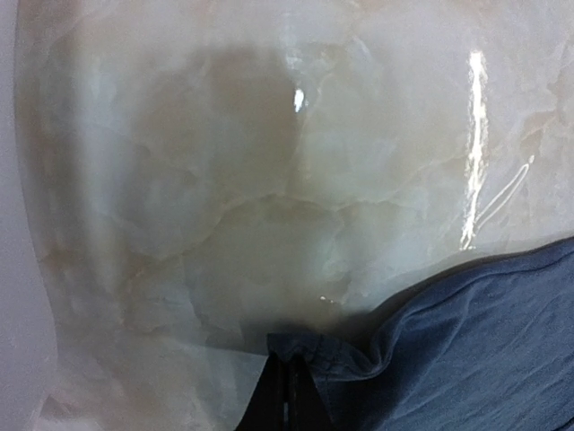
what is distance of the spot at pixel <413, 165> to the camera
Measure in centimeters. 8.3 centimeters
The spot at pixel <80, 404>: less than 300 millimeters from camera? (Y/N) Y
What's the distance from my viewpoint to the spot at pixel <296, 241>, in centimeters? 8.7 centimeters
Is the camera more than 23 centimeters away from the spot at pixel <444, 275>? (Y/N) N
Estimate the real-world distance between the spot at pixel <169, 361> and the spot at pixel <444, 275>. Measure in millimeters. 105 millimeters
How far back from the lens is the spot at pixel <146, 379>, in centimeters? 10.1 centimeters
